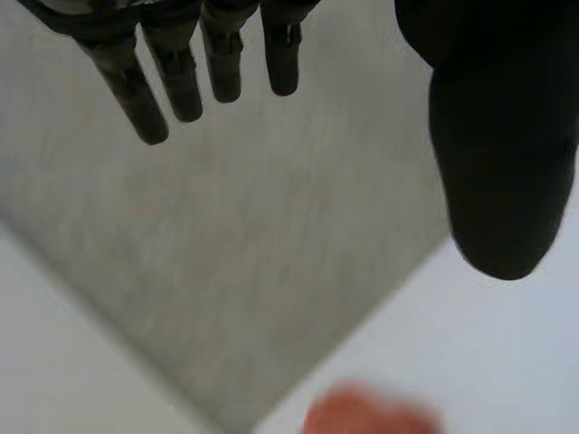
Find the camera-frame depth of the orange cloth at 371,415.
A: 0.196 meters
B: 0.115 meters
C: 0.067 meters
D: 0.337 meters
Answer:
D: 0.337 meters
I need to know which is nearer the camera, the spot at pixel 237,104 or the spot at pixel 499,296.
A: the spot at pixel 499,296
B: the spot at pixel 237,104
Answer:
A: the spot at pixel 499,296
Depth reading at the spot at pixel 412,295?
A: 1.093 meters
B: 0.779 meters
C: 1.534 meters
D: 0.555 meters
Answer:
D: 0.555 meters
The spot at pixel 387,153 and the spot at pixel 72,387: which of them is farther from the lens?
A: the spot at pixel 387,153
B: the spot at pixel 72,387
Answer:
A: the spot at pixel 387,153
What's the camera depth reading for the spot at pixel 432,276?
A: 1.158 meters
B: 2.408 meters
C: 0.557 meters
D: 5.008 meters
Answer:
C: 0.557 meters
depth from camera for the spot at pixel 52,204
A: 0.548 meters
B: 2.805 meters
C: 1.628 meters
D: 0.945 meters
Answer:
A: 0.548 meters
